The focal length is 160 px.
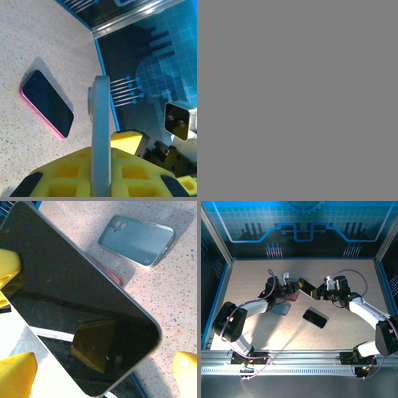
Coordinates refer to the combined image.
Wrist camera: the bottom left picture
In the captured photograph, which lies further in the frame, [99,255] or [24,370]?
[99,255]

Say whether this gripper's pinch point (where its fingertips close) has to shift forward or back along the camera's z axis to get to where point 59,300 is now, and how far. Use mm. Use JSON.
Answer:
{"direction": "forward", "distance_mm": 20}

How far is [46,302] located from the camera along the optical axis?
0.116 m

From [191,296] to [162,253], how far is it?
8.3 centimetres

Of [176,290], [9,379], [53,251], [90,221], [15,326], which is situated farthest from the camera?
[15,326]

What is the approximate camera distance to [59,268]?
0.364 feet

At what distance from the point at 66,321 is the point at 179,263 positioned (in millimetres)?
201

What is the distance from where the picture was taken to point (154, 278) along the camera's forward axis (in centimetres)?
25.2

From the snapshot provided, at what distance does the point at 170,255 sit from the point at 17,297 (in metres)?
0.223

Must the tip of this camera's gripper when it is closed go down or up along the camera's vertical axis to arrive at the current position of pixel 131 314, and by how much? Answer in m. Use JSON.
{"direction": "up", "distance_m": 0.027}

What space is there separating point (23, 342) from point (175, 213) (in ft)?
1.444

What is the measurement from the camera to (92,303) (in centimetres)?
10.3

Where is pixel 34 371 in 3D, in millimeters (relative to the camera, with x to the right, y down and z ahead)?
(-37, 42, 92)

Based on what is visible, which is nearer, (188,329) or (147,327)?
(147,327)

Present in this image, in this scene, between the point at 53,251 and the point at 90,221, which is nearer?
the point at 53,251

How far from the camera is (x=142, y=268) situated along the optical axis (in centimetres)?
27.1

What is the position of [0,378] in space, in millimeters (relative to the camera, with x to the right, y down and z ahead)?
(-40, 32, 65)

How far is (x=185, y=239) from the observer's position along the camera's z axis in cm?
24.0

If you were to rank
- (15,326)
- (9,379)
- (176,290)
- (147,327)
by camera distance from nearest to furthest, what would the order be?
(9,379), (147,327), (176,290), (15,326)

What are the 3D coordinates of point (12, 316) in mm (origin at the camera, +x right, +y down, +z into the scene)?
(-265, 52, 498)

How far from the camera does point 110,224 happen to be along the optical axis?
13.63 inches

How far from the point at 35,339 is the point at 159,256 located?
330 mm

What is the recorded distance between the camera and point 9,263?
4.76 inches

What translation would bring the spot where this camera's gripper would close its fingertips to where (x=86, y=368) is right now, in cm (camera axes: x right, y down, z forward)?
(-1.2, 1.0, 1.4)

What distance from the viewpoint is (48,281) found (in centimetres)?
11.5

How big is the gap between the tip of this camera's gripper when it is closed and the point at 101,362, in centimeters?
1.1

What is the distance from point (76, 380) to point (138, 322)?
6.0cm
